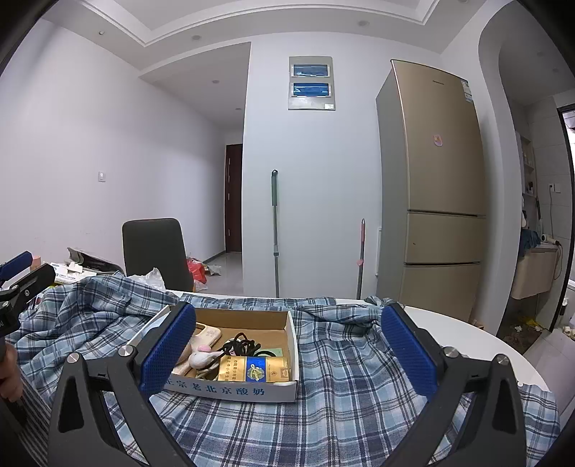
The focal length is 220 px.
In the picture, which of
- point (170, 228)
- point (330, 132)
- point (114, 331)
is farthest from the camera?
point (330, 132)

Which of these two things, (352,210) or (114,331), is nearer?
(114,331)

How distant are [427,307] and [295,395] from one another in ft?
3.375

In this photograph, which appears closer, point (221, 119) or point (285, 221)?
point (285, 221)

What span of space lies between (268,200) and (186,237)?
1.991 m

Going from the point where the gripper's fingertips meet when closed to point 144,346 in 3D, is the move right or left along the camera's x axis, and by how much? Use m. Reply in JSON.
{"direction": "left", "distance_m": 0.058}

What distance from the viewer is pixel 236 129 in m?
4.014

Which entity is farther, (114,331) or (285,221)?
(285,221)

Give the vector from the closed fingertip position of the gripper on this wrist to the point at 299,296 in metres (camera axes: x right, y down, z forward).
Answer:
(0.093, 0.358, 1.389)

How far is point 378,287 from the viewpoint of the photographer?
1379 mm

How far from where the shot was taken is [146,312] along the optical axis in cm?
36.9

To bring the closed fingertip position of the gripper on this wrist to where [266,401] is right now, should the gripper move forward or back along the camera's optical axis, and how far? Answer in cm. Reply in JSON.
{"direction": "forward", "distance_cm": 7.7}

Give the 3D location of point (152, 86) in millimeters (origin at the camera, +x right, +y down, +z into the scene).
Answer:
(-1534, -1765, 1722)

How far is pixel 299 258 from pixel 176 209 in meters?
2.030

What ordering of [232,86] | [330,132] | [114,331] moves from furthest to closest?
[232,86]
[330,132]
[114,331]

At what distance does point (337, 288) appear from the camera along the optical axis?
148.2 cm

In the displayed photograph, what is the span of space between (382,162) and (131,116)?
2.335m

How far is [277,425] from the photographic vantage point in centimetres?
17.9

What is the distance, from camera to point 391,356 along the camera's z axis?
254mm

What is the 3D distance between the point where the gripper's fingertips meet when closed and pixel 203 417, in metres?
0.197

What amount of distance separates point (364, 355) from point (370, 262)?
122.1cm

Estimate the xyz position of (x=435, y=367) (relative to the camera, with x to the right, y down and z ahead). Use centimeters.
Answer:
(5.4, 4.6, 5.7)

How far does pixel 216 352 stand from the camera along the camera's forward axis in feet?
0.834

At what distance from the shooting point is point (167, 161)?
7.723 feet

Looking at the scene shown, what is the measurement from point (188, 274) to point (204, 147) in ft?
9.114

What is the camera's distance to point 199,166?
317.2cm

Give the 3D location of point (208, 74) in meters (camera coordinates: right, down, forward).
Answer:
(-0.852, -1.824, 1.810)
